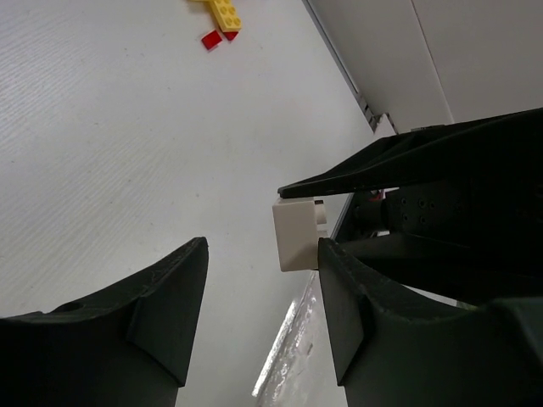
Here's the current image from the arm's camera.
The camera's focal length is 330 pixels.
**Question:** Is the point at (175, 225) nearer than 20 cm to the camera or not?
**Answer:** No.

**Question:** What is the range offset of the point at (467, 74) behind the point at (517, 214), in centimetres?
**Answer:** Around 51.8 cm.

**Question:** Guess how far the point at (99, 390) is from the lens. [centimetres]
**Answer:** Around 6.4 cm.

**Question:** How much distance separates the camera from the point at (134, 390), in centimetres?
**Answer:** Around 7.6 cm.

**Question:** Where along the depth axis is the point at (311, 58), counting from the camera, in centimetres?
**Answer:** Around 60.8 cm.

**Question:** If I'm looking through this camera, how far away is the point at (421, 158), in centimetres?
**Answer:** Around 14.1 cm.

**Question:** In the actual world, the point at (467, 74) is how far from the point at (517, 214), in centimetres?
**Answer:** Around 64.9 cm.

